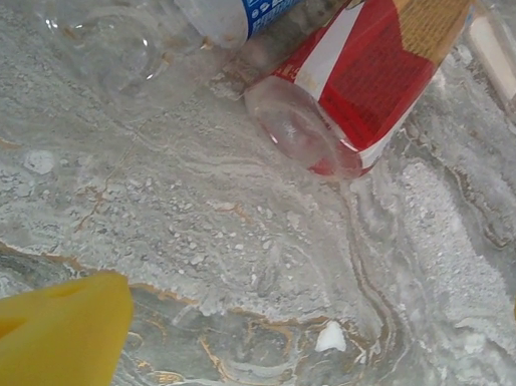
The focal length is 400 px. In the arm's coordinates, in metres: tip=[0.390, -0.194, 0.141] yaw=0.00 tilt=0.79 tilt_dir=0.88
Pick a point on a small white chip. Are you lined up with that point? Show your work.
Small white chip: at (330, 337)
Going straight down, the gripper lands at: (190, 247)
Offset right in the picture ≈ 0.084 m
Offset up in the picture ≈ -0.057 m
Picture right, in the arm's axes = (cos(yaw), sin(yaw)) = (cos(0.00), sin(0.00)) = (1.000, 0.000)
Picture up, in the arm's axes = (-sin(yaw), cos(yaw)) = (0.000, 1.000)
Move = offset right * picture right + offset up * picture up = 0.084 * (1.000, 0.000) + (-0.057) * (0.000, 1.000) = (0.084, -0.057) m
Target = tip + move = (0.390, -0.194) + (0.084, -0.057) = (0.474, -0.251) m
Distance to move = sqrt(0.084^2 + (-0.057)^2) = 0.102 m
Lined up (within 0.02 m)? 0.102 >= 0.02, so no
